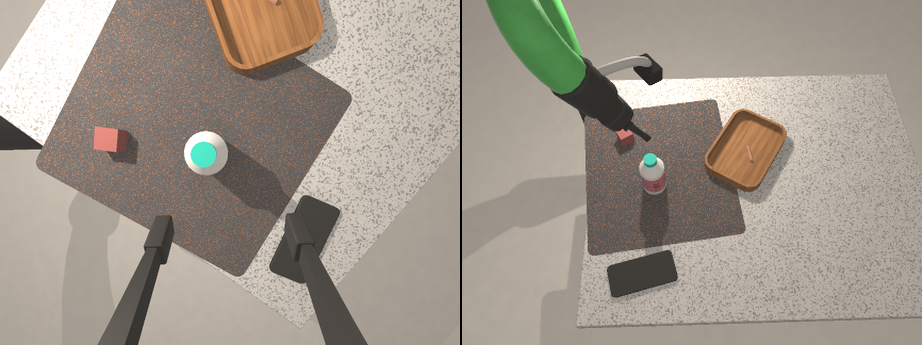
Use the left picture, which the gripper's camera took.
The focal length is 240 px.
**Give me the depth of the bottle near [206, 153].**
The bottle near [206, 153] sits about 27.9 centimetres away.

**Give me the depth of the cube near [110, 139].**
The cube near [110, 139] sits about 36.5 centimetres away.

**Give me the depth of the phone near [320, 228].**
The phone near [320, 228] sits about 41.5 centimetres away.

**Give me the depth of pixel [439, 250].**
Pixel [439, 250] sits about 118.1 centimetres away.

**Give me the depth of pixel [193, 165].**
Pixel [193, 165] sits about 30.7 centimetres away.

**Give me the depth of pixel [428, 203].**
Pixel [428, 203] sits about 115.3 centimetres away.

